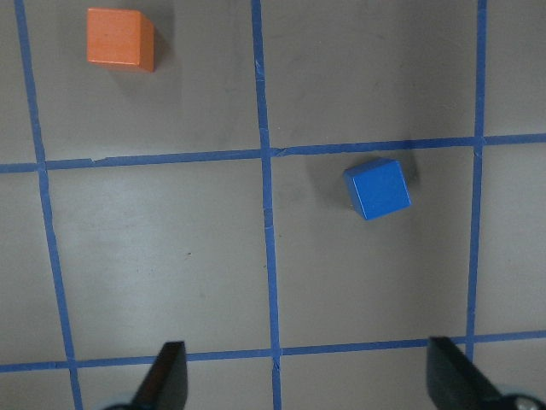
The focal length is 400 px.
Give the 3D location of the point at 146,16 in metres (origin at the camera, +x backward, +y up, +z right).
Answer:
(-0.407, 0.194, -0.132)

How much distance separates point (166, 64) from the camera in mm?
416

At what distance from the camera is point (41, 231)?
1.457 ft

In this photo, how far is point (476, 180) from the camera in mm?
447

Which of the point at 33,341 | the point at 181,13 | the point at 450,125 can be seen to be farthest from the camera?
the point at 33,341

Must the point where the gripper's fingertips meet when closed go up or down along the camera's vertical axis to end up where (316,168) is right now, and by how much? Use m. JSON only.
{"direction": "up", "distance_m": 0.098}

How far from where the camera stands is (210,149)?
1.421 feet

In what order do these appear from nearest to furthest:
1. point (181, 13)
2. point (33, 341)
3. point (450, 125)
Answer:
point (181, 13) → point (450, 125) → point (33, 341)

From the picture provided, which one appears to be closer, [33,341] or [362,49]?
[362,49]

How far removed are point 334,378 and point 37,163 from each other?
0.424 metres

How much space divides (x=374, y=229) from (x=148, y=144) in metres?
0.269

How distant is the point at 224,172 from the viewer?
0.438 meters

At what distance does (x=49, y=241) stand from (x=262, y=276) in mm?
244

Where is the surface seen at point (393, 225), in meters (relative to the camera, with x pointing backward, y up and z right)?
(-0.454, -0.024, 0.136)

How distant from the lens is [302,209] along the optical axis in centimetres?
44.8

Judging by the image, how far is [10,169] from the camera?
0.431 metres

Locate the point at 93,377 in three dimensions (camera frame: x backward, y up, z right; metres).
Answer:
(-0.477, -0.208, -0.219)

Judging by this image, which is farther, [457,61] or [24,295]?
[24,295]

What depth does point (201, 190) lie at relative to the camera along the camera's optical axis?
17.35 inches

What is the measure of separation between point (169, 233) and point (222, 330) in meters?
0.131

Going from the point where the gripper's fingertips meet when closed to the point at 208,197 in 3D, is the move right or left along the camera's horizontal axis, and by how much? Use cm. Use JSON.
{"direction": "left", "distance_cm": 8.6}

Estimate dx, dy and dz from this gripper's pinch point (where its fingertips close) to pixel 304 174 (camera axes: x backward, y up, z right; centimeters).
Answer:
(-28.1, 9.1, 2.1)

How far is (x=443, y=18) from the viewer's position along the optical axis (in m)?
0.415

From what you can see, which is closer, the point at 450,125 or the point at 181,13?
the point at 181,13

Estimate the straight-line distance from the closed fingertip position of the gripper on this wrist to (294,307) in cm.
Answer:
31.6

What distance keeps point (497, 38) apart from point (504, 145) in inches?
4.49

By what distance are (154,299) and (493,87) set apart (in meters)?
0.447
